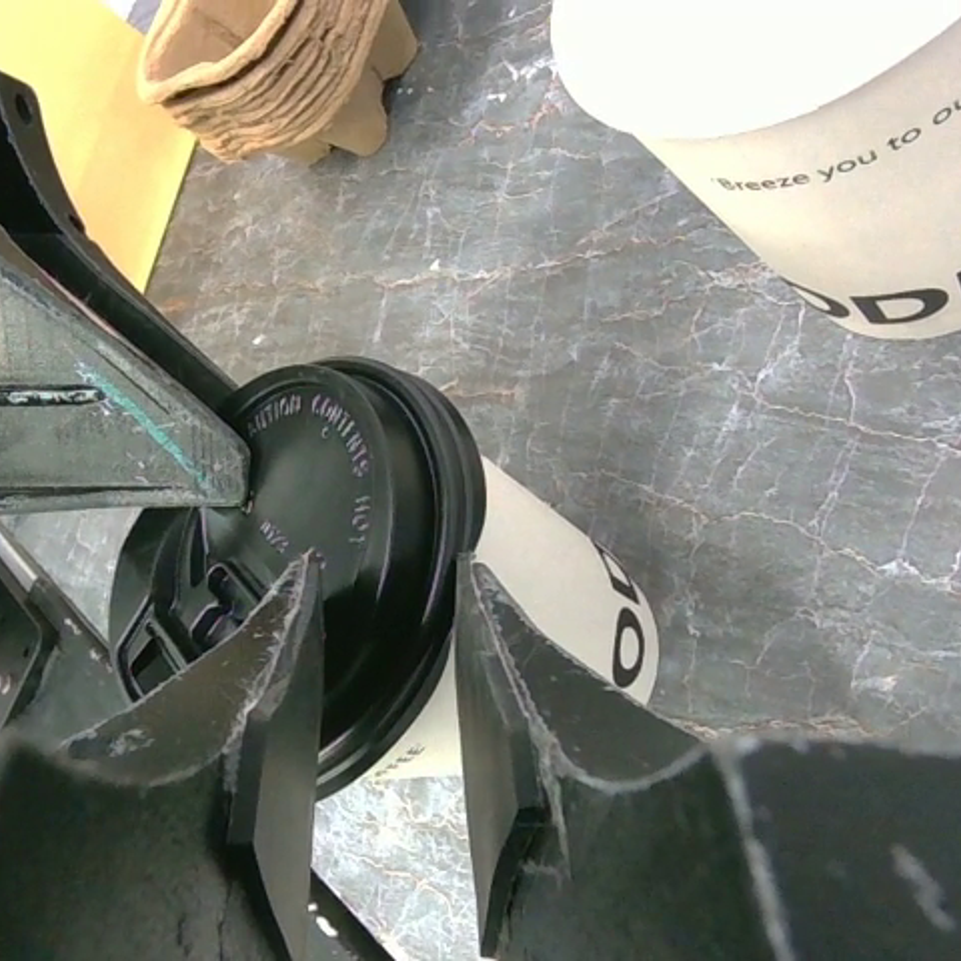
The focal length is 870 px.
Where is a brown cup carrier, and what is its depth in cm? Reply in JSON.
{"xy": [267, 71], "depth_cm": 32.8}
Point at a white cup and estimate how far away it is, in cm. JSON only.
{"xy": [579, 599], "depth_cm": 19.1}
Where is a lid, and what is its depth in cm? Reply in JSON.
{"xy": [685, 69], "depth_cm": 14.6}
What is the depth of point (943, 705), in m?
0.19
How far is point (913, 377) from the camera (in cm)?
21.3
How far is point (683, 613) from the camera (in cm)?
23.3
